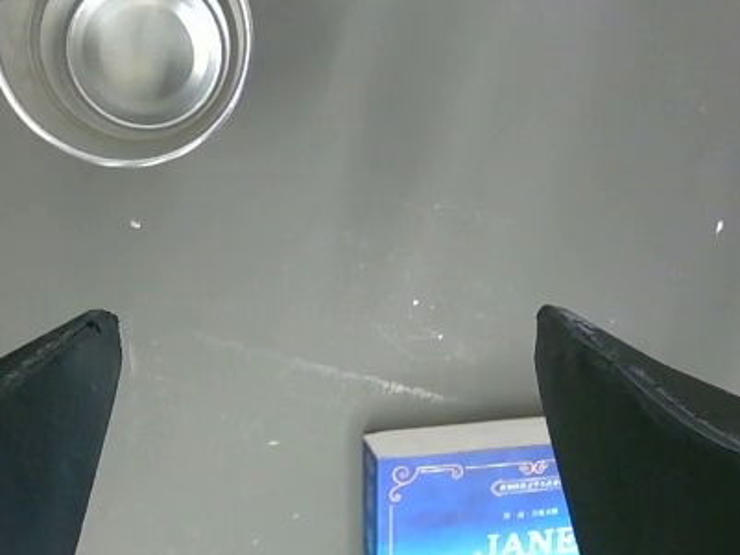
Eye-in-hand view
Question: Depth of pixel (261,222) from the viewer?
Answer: 12.3 inches

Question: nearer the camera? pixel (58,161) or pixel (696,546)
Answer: pixel (696,546)

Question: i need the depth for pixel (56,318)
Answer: 11.9 inches

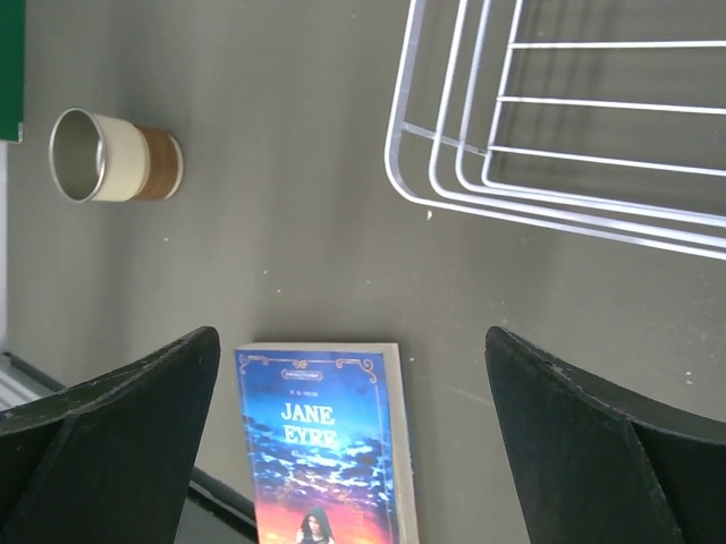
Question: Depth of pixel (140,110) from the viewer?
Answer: 17.4 inches

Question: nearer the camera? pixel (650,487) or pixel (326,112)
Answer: pixel (650,487)

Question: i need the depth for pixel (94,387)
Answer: 3.7 inches

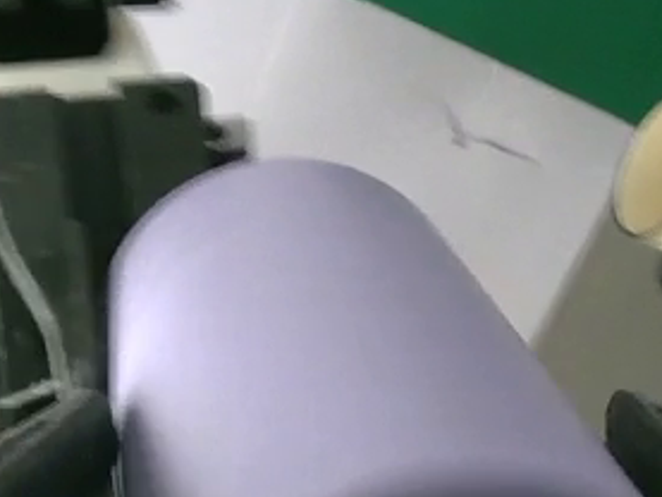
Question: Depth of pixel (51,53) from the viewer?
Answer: 10.4 inches

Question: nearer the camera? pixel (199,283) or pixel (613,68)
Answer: pixel (199,283)

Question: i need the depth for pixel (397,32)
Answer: 29.9 inches

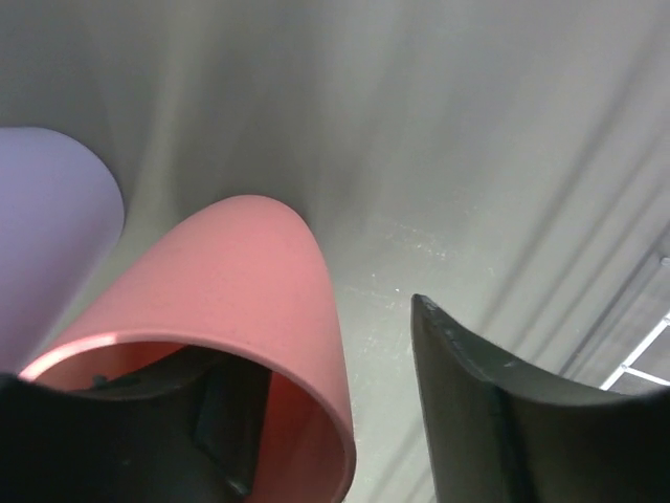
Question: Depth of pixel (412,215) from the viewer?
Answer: 7.1 inches

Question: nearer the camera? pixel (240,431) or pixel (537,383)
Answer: pixel (537,383)

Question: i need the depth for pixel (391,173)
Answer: 6.7 inches

